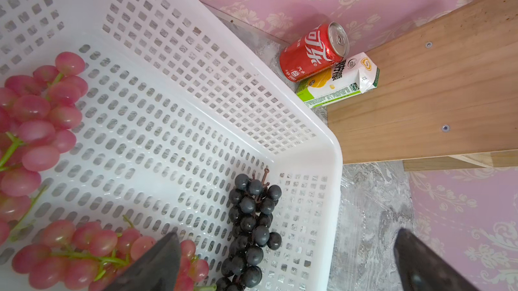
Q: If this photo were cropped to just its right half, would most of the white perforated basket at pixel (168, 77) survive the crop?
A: No
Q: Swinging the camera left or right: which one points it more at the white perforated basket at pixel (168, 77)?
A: Left
